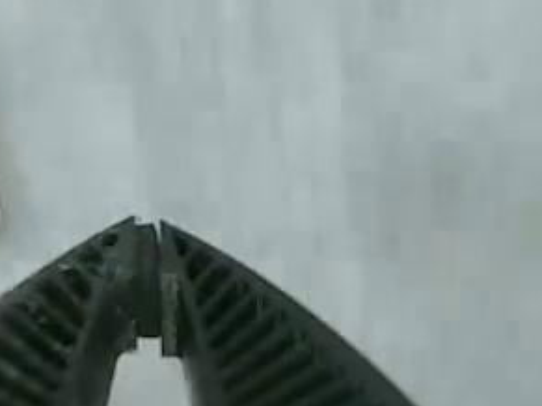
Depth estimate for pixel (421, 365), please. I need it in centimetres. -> 26.6
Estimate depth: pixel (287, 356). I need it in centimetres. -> 10.6
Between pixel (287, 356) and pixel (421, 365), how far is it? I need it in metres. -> 0.169
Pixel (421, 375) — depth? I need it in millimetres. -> 267
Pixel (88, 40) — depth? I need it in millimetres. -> 216
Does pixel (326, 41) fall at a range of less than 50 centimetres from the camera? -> yes
